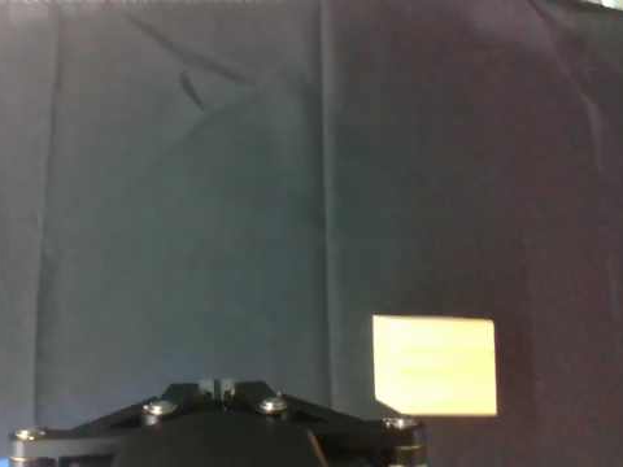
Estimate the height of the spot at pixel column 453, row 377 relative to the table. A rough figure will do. 6 cm
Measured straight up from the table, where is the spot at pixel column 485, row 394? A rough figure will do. 6 cm
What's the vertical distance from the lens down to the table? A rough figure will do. 43 cm
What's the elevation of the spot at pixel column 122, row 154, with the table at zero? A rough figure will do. 0 cm
